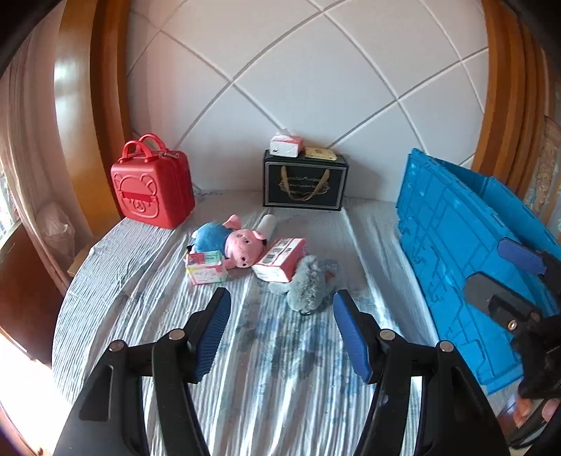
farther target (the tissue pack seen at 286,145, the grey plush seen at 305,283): the tissue pack
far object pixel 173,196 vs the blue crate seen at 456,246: pixel 173,196
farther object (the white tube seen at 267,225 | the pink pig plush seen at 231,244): the white tube
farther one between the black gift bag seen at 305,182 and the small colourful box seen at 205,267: the black gift bag
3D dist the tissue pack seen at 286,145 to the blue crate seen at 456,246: 55.1 centimetres
